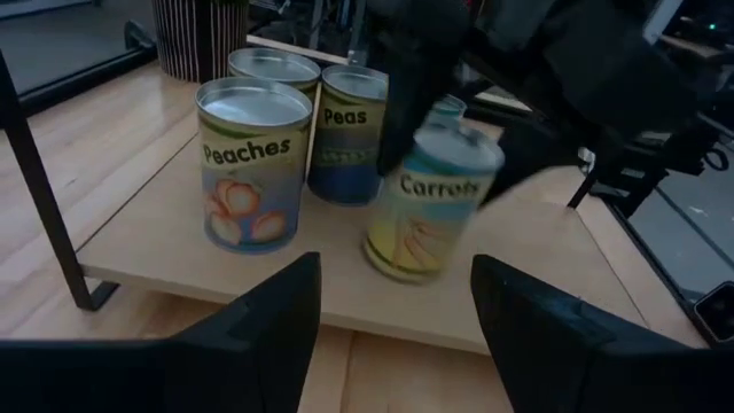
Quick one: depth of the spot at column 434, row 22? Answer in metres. 0.168 m
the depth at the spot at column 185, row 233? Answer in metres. 0.255 m
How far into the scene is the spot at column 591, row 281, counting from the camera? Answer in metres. 0.313 m
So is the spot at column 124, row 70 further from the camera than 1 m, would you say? no
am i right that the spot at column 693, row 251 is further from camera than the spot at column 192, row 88 yes
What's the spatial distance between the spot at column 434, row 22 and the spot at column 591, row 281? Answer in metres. 0.260 m
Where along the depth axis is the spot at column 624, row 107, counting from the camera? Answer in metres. 0.163 m
